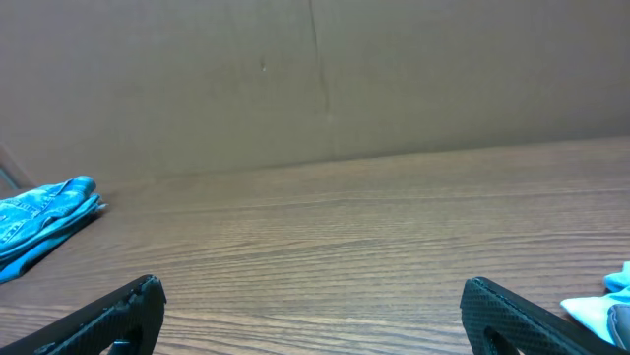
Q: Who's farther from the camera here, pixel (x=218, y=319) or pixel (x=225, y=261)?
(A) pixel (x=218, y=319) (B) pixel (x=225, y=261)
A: B
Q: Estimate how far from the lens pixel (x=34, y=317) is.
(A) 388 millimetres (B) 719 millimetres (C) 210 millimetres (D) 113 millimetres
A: A
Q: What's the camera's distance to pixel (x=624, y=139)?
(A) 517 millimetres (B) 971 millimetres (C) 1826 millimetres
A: A
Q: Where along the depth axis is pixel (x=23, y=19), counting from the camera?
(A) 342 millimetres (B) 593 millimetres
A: B
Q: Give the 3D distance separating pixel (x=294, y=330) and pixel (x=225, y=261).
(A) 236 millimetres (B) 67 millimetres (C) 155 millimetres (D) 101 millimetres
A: C
